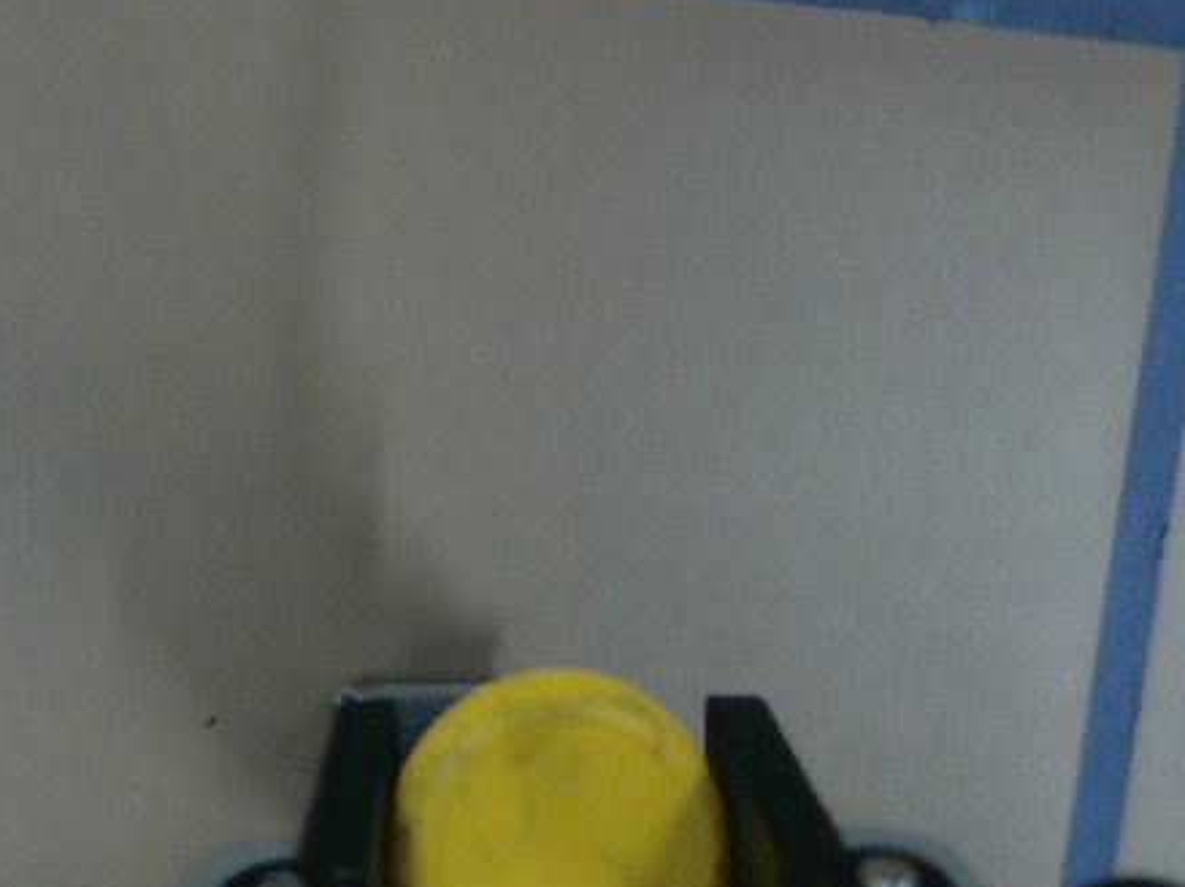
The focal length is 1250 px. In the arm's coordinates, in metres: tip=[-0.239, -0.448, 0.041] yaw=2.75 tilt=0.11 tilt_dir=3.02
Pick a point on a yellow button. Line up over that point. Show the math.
Yellow button: pixel (561, 836)
Where the gripper would land: (550, 783)
Gap right in the image ~ -0.002 m
Gap up in the image ~ 0.003 m
Image right, in the arm's axes = (cos(yaw), sin(yaw)) = (cos(2.75), sin(2.75)) = (-0.924, 0.382)
Image up, in the arm's axes = (-sin(yaw), cos(yaw)) = (-0.382, -0.924)
Move = gap right * image right + gap up * image up = -0.002 * (-0.924, 0.382) + 0.003 * (-0.382, -0.924) = (0.001, -0.004) m
Target = tip + move = (-0.239, -0.448) + (0.001, -0.004) = (-0.238, -0.452) m
Length of the move = sqrt(0.001**2 + (-0.004)**2) = 0.004 m
Lined up to begin with (within 0.02 m)? 0.004 < 0.02, so yes
